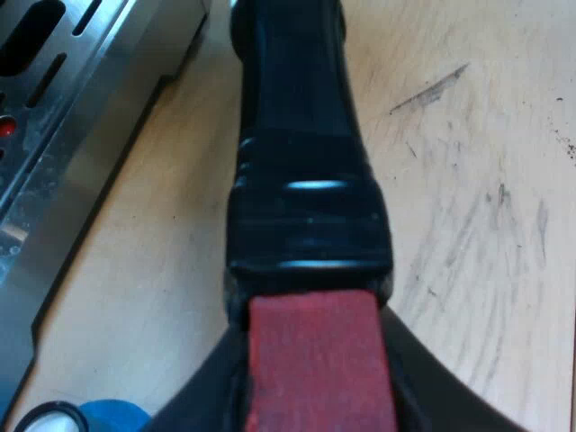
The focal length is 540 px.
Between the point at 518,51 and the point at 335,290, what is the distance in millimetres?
326

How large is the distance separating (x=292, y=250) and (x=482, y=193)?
237mm

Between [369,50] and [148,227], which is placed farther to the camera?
[369,50]

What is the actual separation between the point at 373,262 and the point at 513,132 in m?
0.269

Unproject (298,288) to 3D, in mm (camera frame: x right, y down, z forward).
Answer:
(1, 10, 90)

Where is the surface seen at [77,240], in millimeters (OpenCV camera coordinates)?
(-110, 6, 278)

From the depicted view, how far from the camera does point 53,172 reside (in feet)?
0.780

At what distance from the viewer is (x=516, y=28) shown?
14.50 inches

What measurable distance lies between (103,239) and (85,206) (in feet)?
0.092

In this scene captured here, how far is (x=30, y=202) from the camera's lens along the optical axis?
22.9 centimetres

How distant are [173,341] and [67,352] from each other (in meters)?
0.047

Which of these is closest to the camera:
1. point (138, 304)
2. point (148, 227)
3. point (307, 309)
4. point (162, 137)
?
point (307, 309)

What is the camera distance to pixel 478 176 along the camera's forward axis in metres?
0.308

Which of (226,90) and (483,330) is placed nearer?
(483,330)

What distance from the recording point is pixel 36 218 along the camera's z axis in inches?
8.97

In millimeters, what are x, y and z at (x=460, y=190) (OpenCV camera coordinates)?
(92, -22, 303)

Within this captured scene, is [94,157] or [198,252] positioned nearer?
[94,157]

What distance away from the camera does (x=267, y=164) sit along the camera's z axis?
0.340 feet

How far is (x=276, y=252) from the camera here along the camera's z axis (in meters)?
0.091

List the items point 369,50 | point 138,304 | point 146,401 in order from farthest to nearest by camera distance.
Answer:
point 369,50, point 138,304, point 146,401

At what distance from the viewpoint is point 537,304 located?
0.272 m

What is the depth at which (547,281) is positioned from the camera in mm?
278

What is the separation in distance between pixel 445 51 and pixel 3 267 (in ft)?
0.935
